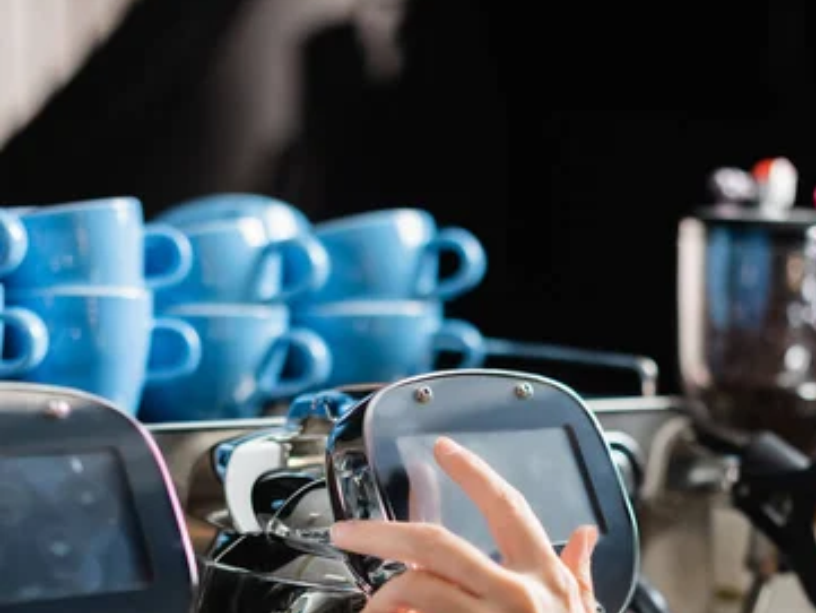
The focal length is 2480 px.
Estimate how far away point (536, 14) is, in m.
1.78
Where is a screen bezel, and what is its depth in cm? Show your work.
Position in the image: (507, 415)
Endpoints: (389, 385), (636, 525)
Apparent size = √((636 − 389)² + (525 − 385)²) = 284 px
Physical size ≈ 12.6 cm
Depth = focal length × physical size ÷ apparent size = 2480 × 12.6 ÷ 284 = 110.0 cm
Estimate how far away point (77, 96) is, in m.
1.55
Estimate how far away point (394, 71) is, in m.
1.71
